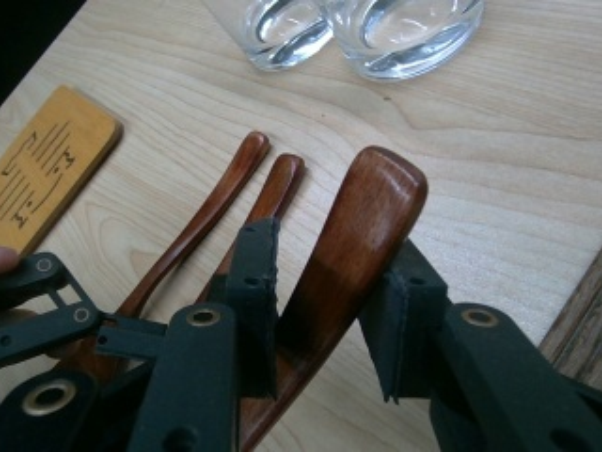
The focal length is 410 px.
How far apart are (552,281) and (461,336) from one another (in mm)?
76

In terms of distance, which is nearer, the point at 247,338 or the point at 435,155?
the point at 247,338

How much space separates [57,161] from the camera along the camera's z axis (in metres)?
0.291

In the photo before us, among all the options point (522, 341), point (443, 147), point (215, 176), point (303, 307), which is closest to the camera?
point (522, 341)

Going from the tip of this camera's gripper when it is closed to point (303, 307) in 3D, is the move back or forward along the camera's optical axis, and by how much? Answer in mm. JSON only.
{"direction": "back", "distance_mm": 27}

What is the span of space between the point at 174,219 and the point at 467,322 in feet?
0.575

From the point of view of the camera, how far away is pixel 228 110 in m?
0.233

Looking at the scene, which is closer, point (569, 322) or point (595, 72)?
point (569, 322)

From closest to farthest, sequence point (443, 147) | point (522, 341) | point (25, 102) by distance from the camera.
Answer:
point (522, 341) → point (443, 147) → point (25, 102)

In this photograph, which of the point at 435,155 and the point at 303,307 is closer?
the point at 303,307

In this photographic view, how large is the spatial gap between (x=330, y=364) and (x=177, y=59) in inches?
9.49

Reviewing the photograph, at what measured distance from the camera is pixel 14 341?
0.126 metres

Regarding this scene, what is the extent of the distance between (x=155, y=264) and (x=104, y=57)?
0.832ft

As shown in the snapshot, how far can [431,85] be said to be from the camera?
0.176 metres

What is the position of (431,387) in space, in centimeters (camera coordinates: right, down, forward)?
(2.4, 3.0, 7.6)

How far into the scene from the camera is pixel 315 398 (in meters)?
0.141

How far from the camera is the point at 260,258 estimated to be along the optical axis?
0.265 ft

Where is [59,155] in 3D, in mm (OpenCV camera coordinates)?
(-179, -52, 292)

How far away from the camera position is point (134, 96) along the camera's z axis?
29.3 centimetres

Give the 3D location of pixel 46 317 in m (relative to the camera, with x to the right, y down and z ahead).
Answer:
(-0.086, 0.031, 0.133)

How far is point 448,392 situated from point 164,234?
17.5 cm

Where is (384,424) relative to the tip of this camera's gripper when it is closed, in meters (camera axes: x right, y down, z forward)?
(0.022, 0.055, 0.015)

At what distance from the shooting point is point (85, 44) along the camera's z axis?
387 mm

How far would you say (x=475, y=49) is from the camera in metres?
0.173

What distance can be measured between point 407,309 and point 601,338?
0.073 m

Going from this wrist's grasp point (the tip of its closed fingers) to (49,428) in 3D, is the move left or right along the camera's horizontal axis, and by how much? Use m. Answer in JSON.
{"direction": "left", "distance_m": 0.034}

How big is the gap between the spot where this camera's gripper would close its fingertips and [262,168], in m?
0.097
